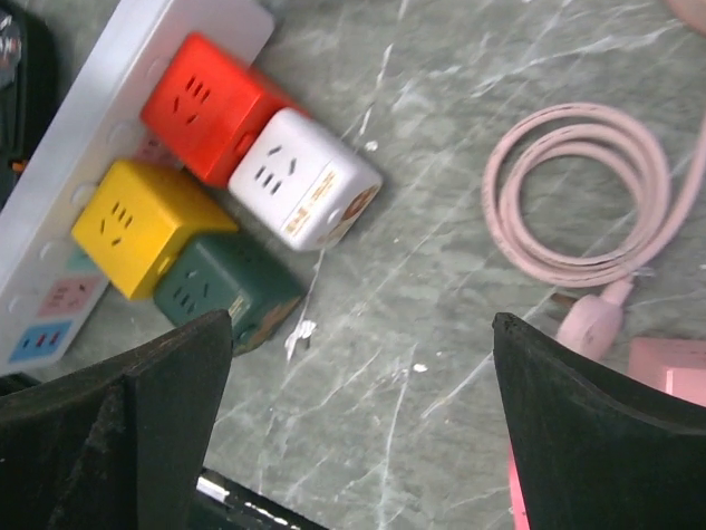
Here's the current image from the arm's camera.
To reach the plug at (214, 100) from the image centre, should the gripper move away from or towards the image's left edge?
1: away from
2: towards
2

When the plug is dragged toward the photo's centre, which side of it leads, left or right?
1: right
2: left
1

